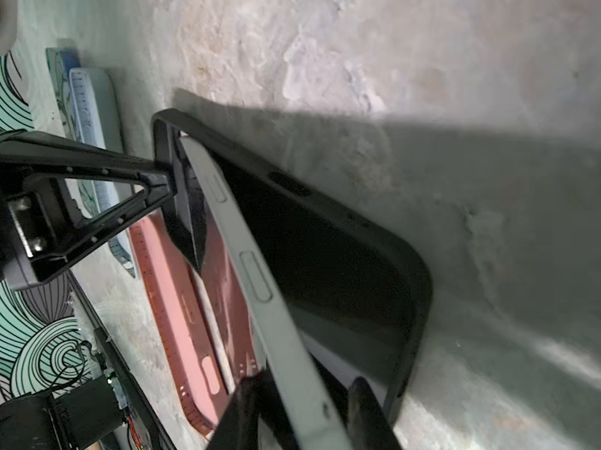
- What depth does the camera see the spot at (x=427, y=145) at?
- approx. 8.9 centimetres
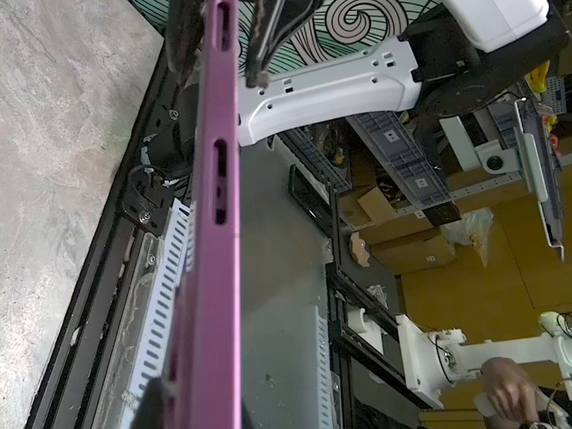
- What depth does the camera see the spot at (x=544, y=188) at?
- approx. 57.2 centimetres
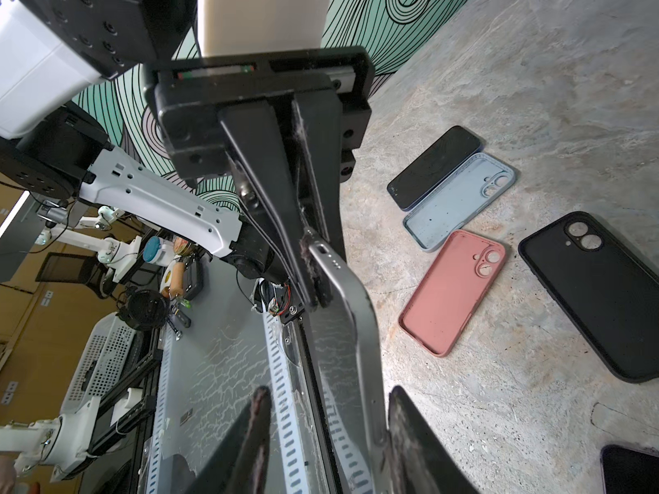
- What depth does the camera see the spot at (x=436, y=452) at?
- approx. 6.8 centimetres
